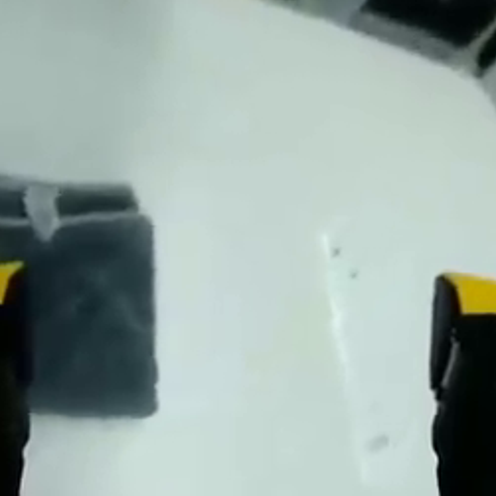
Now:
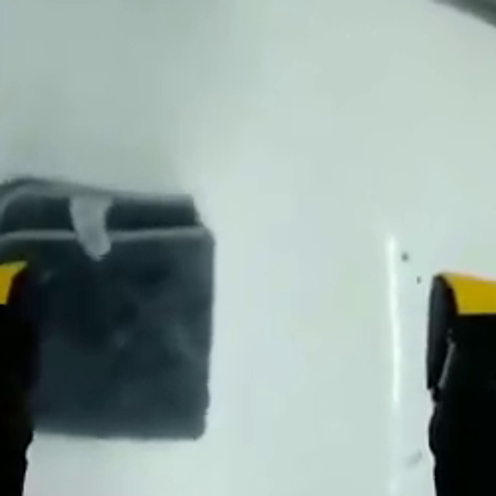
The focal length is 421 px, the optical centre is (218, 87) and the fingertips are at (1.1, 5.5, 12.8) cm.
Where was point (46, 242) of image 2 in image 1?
[3, 227]
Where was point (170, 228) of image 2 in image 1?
[113, 212]
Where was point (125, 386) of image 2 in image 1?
[77, 356]
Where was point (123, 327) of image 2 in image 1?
[74, 302]
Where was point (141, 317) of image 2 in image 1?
[89, 293]
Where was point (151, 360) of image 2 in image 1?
[100, 332]
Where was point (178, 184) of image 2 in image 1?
[119, 176]
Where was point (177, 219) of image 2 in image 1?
[118, 205]
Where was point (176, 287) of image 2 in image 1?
[120, 264]
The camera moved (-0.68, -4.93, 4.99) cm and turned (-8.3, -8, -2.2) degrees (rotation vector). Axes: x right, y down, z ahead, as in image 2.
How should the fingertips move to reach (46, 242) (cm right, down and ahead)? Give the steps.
Match in image 1: (3, 227)
Lens distortion: large, but it has little effect on this depth
Corrected for the turn = (3, 227) rotated by (8.3, 8, 2.2) degrees = (75, 150)
Disparity in y = 150 - 242 = -92 px
Pixels from centre = 150 - 87 = 63 px
Depth = (focal length * move down - pixels from centre * move ahead) / disparity = (421 * (-4.93) - 63 * 4.99) / (-92) = (-2075.53 - 314.37) / (-92) = -2389.9 / (-92) = 26.0 cm
Right of the camera ≈ -11.9 cm
Down from the camera ≈ 10.7 cm
From the fingertips = (right, down, depth) - fingertips = (-11.9, 10.7, 26.0) - (1.1, 5.5, 12.8) = (-13.0, 5.2, 13.2) cm
Between the fingers? no
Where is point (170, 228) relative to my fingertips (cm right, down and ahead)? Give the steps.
Match in image 1: (113, 212)
Lens distortion: small
Corrected for the turn = (113, 212) rotated by (8.3, 8, 2.2) degrees = (173, 143)
Disparity in y = 143 - 228 = -85 px
Pixels from centre = 143 - 87 = 56 px
Depth = (focal length * move down - pixels from centre * move ahead) / disparity = (421 * (-4.93) - 56 * 4.99) / (-85) = (-2075.53 - 279.44) / (-85) = -2354.97 / (-85) = 27.7 cm
Right of the camera ≈ -3.3 cm
Down from the camera ≈ 9.7 cm
From the fingertips = (right, down, depth) - fingertips = (-3.3, 9.7, 27.7) - (1.1, 5.5, 12.8) = (-4.4, 4.2, 14.9) cm
Between the fingers? no
